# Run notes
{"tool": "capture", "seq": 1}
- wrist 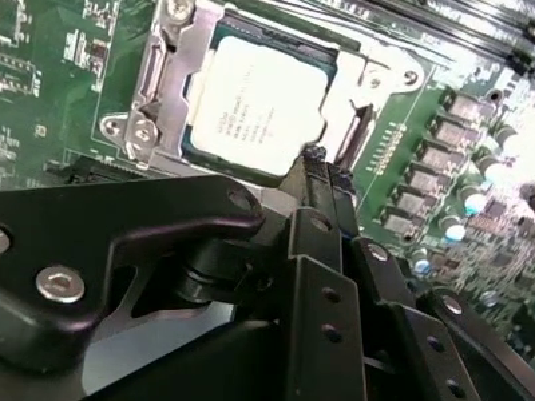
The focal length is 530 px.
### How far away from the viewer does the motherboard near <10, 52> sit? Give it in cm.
It's roughly 18.6cm from the lens.

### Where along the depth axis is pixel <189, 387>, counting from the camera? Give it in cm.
Its depth is about 6.9cm.

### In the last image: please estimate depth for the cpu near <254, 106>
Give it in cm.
Around 18.5cm.

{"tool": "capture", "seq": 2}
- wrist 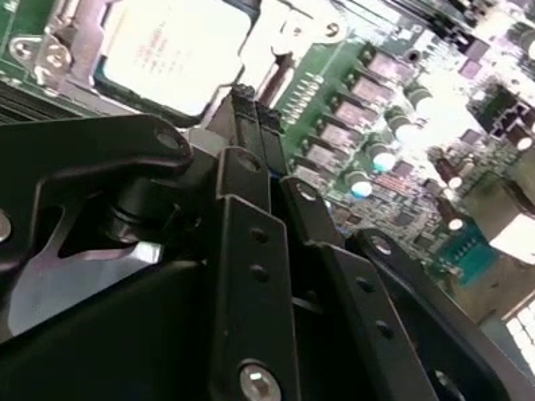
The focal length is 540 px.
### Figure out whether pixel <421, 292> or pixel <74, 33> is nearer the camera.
Pixel <421, 292>, I think.

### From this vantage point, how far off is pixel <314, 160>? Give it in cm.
21.0cm from the camera.

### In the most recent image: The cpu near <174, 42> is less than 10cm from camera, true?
no

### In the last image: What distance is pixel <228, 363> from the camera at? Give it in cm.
Close to 6.4cm.

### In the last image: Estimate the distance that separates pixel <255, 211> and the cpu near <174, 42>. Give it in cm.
I'd say 9.7cm.

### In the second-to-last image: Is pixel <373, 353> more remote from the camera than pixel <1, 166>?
no

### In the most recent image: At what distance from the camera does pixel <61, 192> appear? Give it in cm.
It's about 8.7cm away.

